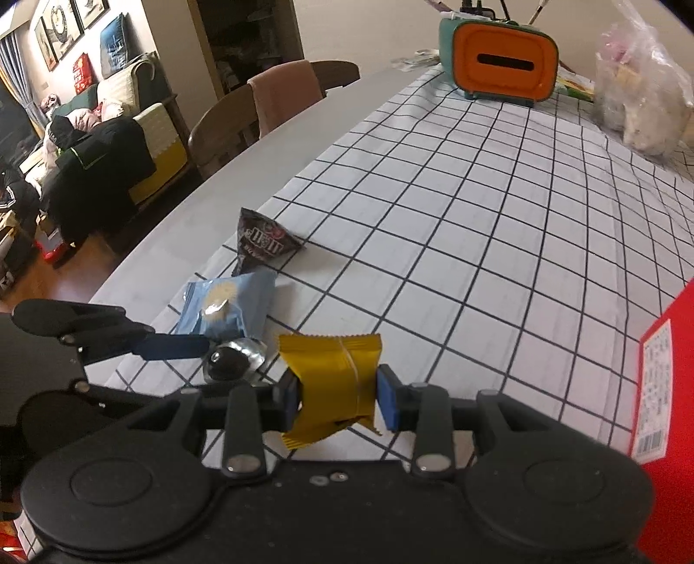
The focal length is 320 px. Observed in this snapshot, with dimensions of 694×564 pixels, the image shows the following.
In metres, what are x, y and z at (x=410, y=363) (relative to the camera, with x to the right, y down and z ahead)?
(0.045, 0.044, 0.204)

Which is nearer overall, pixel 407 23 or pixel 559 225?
pixel 559 225

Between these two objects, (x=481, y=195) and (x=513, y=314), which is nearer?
(x=513, y=314)

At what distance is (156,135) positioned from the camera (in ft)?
4.527

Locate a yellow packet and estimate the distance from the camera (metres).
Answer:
(334, 382), 0.127 metres

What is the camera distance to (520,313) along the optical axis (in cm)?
21.1

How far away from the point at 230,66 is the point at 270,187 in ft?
10.955

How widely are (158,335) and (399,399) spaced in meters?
0.162

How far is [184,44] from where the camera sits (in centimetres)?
130.4

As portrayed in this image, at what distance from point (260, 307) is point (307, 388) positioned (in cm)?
11.9

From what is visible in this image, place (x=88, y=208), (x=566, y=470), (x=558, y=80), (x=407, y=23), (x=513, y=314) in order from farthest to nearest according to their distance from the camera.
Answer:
1. (x=88, y=208)
2. (x=407, y=23)
3. (x=558, y=80)
4. (x=513, y=314)
5. (x=566, y=470)

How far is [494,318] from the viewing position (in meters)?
0.213

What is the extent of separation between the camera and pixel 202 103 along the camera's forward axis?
164.5cm

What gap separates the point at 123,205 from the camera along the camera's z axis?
1320mm

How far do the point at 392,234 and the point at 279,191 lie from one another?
140 mm

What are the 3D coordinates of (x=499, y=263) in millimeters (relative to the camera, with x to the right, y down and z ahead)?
(129, -27, 240)

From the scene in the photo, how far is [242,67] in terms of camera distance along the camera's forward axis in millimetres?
2589

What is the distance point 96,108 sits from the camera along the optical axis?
1454 mm
